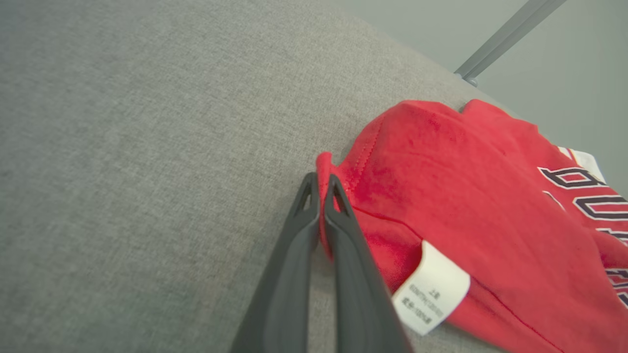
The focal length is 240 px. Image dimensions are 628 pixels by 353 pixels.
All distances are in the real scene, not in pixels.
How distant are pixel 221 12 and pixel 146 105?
0.104 metres

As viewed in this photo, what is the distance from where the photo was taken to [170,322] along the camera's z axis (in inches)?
3.60

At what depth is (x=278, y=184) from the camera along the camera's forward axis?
13.0 centimetres

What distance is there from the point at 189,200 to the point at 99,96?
0.075m

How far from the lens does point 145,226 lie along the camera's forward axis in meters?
0.102

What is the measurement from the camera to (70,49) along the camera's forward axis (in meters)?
0.127

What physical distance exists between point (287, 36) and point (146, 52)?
4.06 inches

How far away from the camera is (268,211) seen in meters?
0.122

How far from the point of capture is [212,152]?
126 mm

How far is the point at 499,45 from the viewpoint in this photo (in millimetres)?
510

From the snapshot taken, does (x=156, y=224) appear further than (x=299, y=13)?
No

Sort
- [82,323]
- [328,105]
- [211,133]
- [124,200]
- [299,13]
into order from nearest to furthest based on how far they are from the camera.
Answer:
[82,323], [124,200], [211,133], [328,105], [299,13]

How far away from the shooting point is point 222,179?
122mm

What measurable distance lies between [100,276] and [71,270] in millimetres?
11

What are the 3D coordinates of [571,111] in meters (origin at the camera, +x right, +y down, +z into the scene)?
(0.683, -0.150, 0.590)

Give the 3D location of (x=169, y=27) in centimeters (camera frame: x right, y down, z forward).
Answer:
(-9.6, -9.5, 15.7)

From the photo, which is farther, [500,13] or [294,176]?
[500,13]

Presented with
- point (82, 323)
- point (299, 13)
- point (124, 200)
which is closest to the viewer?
point (82, 323)

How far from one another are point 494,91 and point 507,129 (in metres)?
0.495

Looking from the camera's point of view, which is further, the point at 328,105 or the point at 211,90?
the point at 328,105

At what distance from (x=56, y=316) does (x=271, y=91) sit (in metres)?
0.147

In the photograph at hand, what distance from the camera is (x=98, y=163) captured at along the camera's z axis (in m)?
0.106

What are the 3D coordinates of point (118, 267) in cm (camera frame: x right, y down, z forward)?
(-7.7, 4.0, 9.3)
